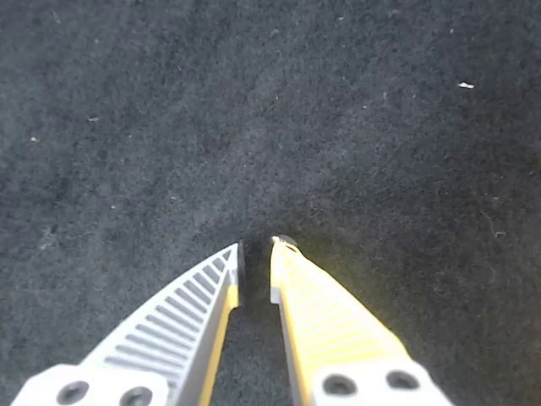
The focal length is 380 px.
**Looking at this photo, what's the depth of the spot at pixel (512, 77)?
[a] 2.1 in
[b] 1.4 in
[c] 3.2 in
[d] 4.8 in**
d

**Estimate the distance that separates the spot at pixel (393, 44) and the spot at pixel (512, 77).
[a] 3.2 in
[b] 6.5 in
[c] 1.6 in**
c

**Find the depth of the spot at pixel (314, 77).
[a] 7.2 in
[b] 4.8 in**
b

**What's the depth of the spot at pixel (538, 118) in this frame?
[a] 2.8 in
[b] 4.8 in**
b

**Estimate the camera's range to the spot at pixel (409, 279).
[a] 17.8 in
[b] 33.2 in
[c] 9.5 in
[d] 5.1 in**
d

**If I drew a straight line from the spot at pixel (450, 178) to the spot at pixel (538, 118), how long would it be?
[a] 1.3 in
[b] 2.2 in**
a

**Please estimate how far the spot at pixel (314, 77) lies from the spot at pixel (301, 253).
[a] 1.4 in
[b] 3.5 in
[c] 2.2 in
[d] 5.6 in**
c

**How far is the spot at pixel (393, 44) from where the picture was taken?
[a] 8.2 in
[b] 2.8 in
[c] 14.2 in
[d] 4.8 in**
d

